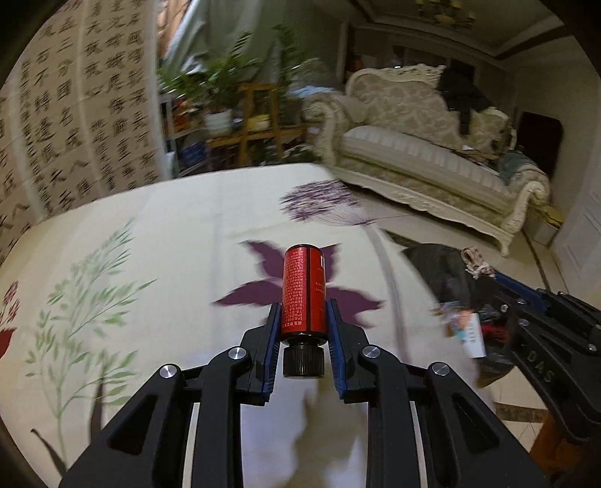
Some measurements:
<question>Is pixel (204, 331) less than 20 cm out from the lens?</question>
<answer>Yes.</answer>
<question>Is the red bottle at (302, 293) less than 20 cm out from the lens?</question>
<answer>Yes.</answer>
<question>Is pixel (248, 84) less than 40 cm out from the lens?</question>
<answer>No.</answer>
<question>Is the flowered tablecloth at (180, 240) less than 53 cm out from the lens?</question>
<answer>Yes.</answer>
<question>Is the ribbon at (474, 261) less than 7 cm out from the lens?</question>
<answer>No.</answer>
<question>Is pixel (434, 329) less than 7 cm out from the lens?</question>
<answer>No.</answer>
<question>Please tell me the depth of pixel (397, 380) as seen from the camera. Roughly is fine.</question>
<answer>It's about 6 cm away.</answer>
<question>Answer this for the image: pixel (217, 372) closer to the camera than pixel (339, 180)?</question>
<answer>Yes.</answer>
